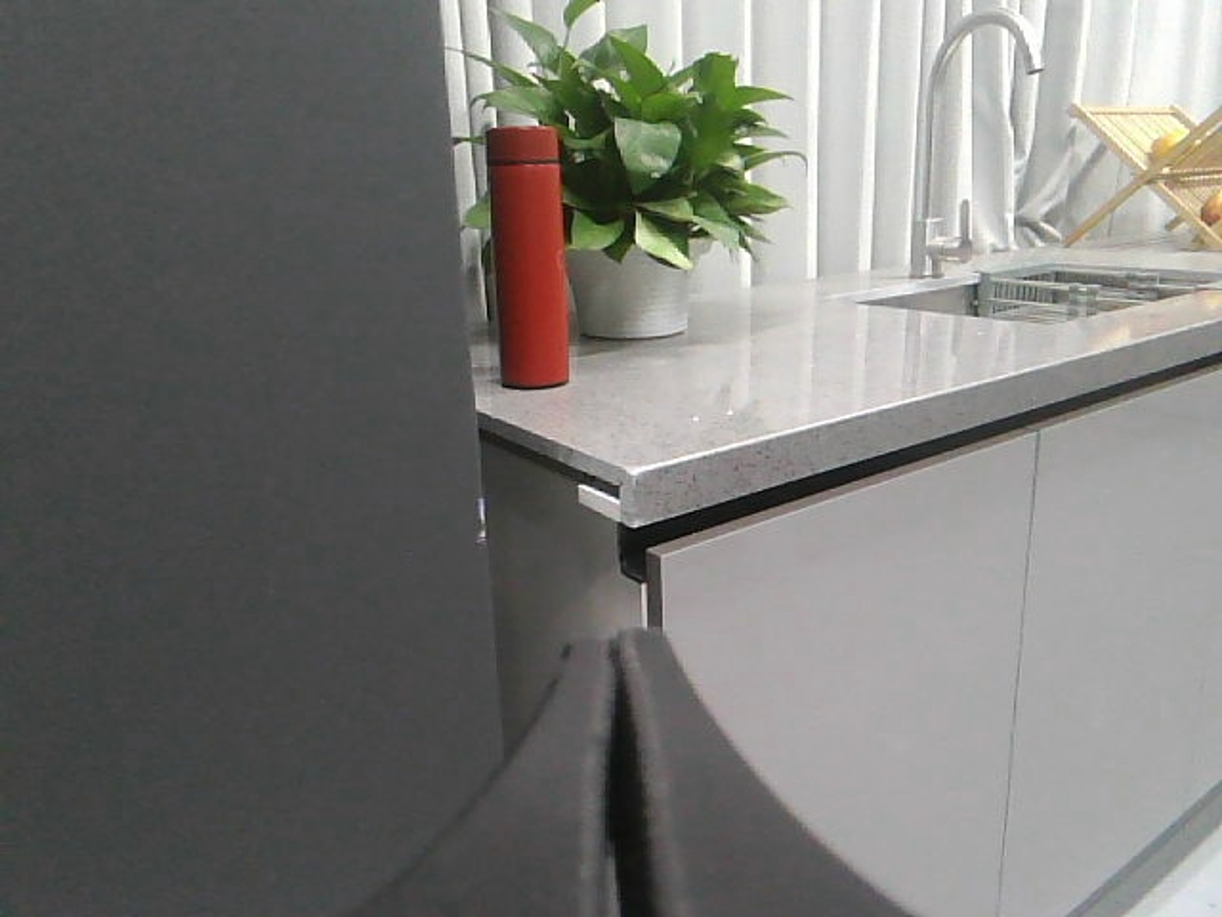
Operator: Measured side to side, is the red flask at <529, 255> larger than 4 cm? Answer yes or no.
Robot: yes
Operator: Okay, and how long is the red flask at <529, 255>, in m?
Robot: I'd say 0.242 m.
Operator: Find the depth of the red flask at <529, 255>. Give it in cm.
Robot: Estimated at 87.5 cm.
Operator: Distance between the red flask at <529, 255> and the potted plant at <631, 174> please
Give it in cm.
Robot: About 19.5 cm.
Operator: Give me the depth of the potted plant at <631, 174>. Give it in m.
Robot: 1.003 m or so.
